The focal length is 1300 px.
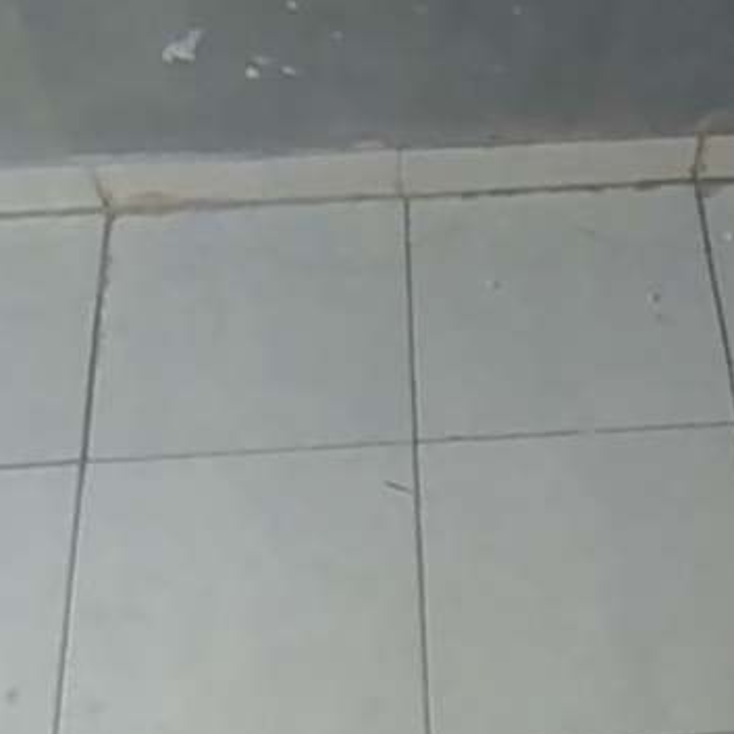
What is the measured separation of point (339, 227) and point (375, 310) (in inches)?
5.68

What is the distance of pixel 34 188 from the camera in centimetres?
180.5

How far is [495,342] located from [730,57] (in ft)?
1.564

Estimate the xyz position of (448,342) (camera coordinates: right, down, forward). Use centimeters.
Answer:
(10.4, -3.1, 167.3)

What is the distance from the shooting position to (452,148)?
1749mm

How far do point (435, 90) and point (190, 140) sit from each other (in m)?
0.323

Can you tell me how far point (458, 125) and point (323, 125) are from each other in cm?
17.2

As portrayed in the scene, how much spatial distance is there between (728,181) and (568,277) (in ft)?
0.925

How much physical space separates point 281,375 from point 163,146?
33.8 cm

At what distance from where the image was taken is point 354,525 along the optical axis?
1.557 metres

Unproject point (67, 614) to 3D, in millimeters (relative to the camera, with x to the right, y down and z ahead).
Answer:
(-341, 285, 1517)

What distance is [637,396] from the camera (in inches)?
63.91

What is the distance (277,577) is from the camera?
1532 mm

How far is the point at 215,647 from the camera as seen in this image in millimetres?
1492

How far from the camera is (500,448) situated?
1.597 m

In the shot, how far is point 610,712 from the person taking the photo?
138.1 cm

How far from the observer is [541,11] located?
159.2 cm

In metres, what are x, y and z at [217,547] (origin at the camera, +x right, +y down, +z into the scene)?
(-0.176, 0.215, 1.554)
